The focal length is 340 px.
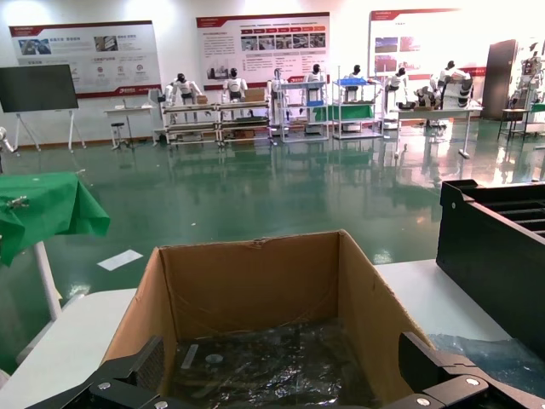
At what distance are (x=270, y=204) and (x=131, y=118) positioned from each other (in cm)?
455.8

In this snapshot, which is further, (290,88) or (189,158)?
(290,88)

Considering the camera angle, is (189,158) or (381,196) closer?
(381,196)

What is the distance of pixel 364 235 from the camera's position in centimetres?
264.0

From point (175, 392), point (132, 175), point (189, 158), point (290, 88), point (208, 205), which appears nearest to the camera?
point (175, 392)

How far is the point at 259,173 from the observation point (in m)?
4.529

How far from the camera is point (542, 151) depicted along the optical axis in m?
4.684

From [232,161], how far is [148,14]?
11.563ft

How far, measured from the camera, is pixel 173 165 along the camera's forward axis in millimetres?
5142

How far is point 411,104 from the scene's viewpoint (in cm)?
448.1

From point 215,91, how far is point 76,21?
2.764 meters

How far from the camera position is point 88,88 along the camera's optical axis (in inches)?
251.42

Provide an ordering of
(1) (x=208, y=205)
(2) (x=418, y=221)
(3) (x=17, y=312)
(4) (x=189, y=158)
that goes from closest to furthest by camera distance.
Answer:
(3) (x=17, y=312), (2) (x=418, y=221), (1) (x=208, y=205), (4) (x=189, y=158)

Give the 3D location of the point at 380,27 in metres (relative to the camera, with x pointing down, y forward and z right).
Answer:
(-3.401, 6.436, 2.135)

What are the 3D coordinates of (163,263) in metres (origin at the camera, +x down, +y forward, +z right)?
(0.076, 0.418, -0.134)

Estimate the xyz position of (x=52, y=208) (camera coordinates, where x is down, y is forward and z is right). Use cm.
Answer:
(2.5, 150.2, -98.8)

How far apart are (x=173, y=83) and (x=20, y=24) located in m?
2.775

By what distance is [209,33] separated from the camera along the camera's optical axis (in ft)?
21.334

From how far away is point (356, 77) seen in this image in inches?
247.44

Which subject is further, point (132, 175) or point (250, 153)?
point (250, 153)

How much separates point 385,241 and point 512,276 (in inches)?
84.24

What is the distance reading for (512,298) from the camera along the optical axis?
0.446 m

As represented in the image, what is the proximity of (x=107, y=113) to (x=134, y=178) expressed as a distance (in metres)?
2.679
